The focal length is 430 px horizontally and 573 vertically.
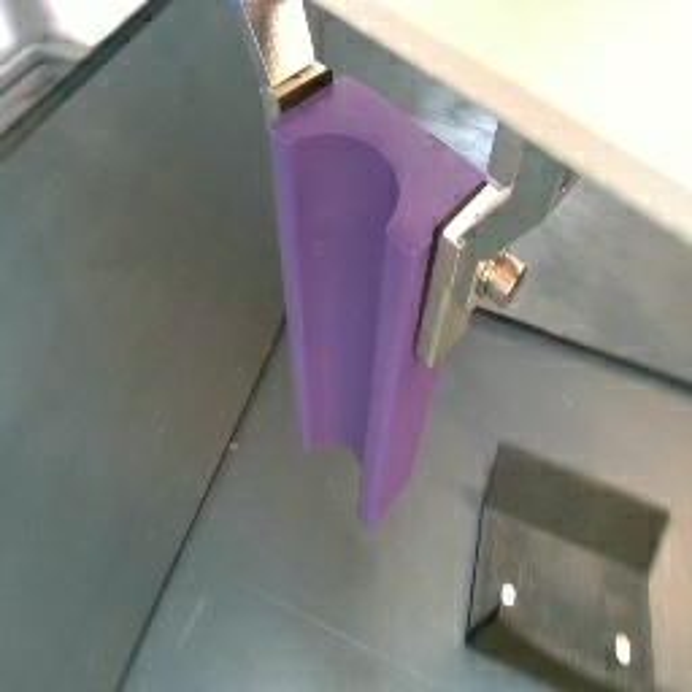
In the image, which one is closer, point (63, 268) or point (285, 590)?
point (63, 268)

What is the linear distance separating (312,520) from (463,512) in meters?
0.119

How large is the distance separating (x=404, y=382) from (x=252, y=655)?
21.4cm

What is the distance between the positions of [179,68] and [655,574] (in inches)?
18.91

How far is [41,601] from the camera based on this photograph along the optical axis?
0.248m

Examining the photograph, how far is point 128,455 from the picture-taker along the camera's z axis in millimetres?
292

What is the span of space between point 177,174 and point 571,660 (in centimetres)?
37.0

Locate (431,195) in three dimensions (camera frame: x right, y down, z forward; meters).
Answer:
(0.027, -0.033, 0.121)

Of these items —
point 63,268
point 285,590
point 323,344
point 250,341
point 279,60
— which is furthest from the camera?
point 250,341

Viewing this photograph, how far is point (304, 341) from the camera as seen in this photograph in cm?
19.2

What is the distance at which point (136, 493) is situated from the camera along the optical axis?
0.293 metres

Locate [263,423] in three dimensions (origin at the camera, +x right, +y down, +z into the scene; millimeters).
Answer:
(-64, 48, 365)

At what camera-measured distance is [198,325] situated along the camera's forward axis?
0.342m

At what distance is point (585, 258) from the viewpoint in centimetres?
38.5

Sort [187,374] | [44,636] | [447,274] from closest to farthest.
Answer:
[447,274] < [44,636] < [187,374]

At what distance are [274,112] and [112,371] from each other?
8.48 inches

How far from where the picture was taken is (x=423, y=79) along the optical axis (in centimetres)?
40.9

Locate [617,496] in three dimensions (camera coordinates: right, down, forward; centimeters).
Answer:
(20.0, 7.9, 30.0)

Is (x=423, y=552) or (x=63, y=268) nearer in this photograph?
(x=63, y=268)

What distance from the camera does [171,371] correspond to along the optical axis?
32.1cm

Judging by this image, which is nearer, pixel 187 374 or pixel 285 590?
pixel 285 590

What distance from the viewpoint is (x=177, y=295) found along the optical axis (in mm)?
332

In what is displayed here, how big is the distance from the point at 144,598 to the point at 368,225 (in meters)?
0.254
